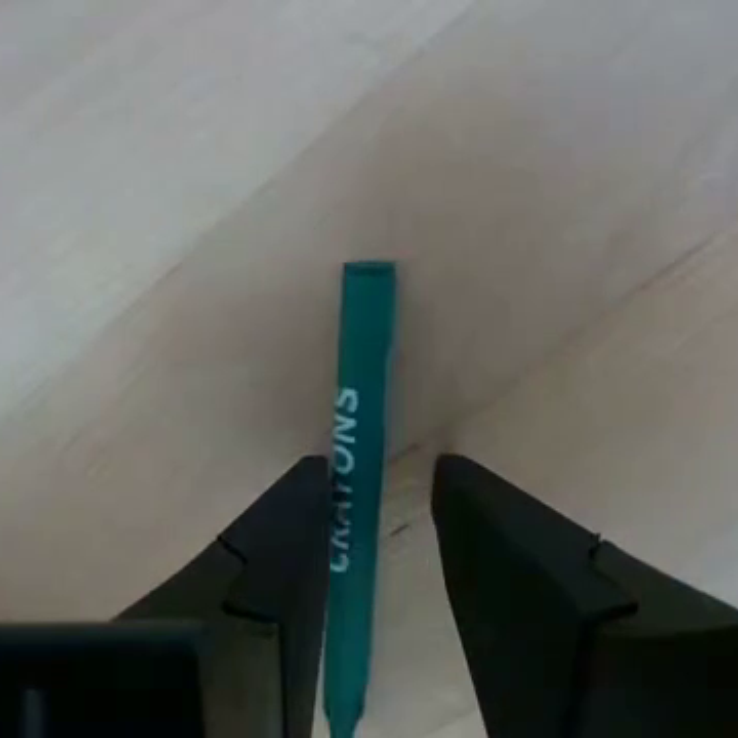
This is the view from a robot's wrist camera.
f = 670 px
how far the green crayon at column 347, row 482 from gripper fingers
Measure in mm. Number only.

10

